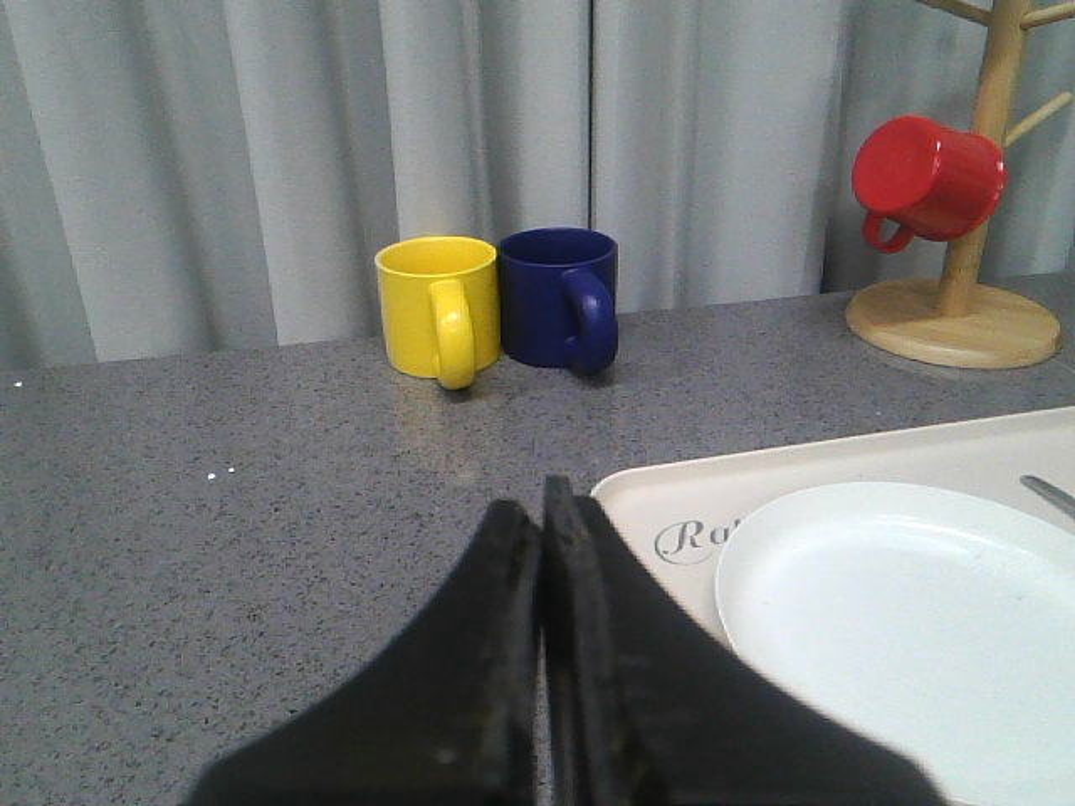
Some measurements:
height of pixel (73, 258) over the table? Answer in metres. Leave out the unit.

0.085

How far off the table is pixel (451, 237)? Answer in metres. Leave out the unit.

0.079

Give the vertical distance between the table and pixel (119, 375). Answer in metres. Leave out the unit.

0.000

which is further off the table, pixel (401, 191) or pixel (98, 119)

pixel (98, 119)

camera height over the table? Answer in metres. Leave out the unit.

0.274

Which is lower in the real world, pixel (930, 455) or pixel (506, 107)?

pixel (930, 455)

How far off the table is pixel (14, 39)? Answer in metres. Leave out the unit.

0.234

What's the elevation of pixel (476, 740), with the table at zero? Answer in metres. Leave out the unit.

0.222

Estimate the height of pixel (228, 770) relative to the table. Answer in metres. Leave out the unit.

0.224

